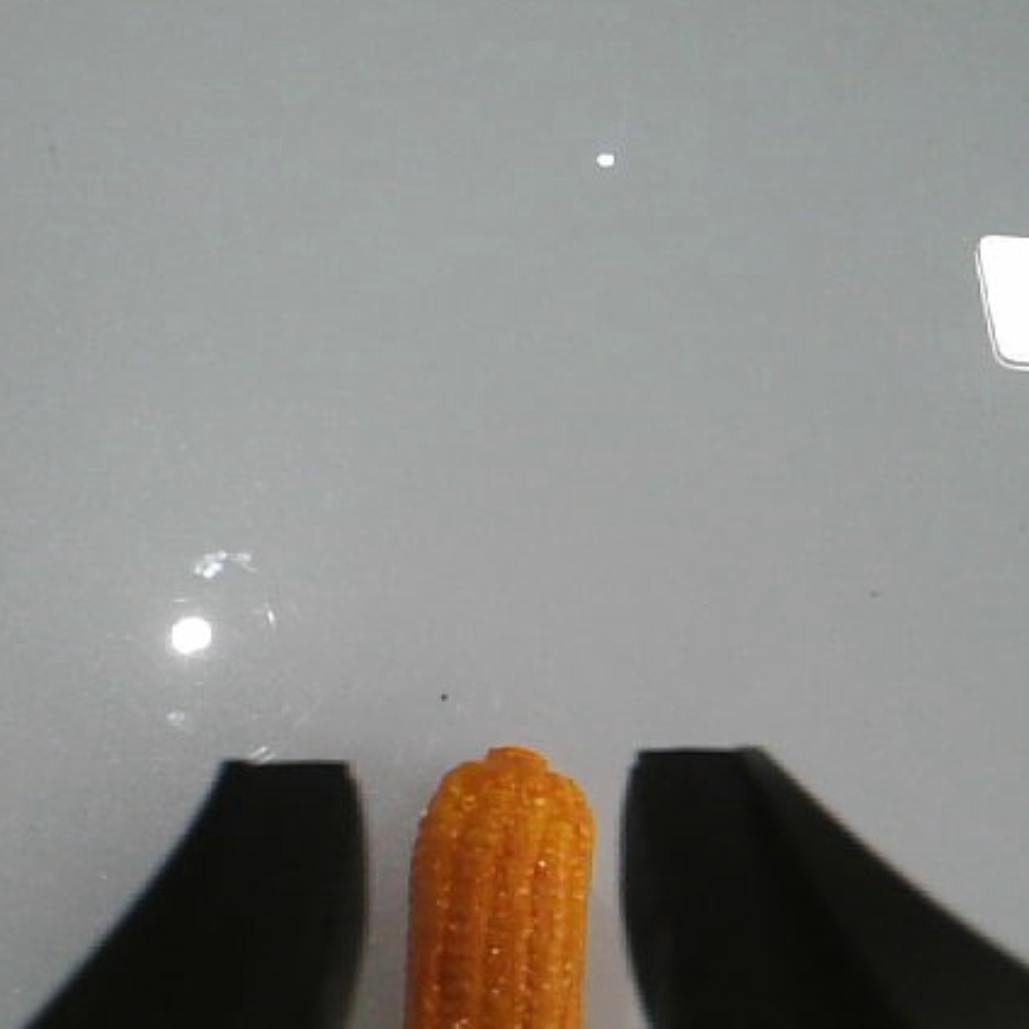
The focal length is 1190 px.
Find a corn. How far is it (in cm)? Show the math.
Location: (506, 843)
Edge pixels: (411, 935), (583, 944)
Size in pixels = √((583 − 411)² + (944 − 935)²) = 172 px
Real size ≈ 4.1 cm
Depth = focal length × real size ÷ size in pixels = 1190 × 4.1 ÷ 172 = 28.4 cm
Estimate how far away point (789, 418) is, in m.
0.435
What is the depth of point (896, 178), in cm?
51.9
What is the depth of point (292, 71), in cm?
55.0
